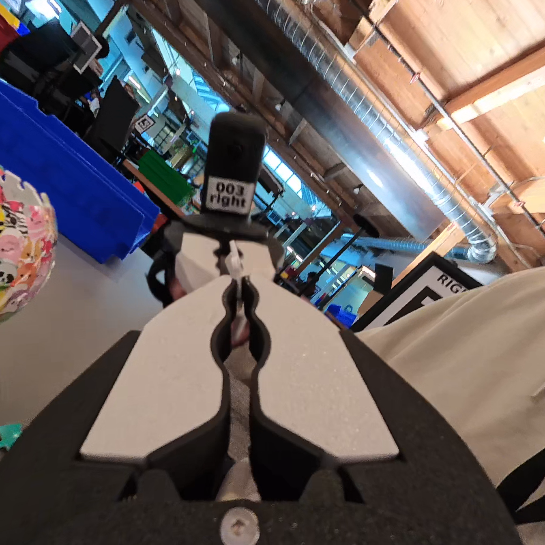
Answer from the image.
- How far away does pixel (395,34) sit from the point where this was shot, in feet? Answer in JSON.
- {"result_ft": 12.6}
- Which is at less depth: pixel (16,468) or pixel (261,0)? Answer in JSON.
- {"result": "pixel (16,468)"}
- Estimate how far from the lens pixel (227,305) is. I need it in feet. Answer in JSON.
- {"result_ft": 0.3}
- Distance, pixel (269,304) to pixel (261,0), in feet? Answer in JSON.
- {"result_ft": 14.5}
- i need the depth for pixel (535,231)
I need it in feet. Answer in JSON.
- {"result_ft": 14.4}
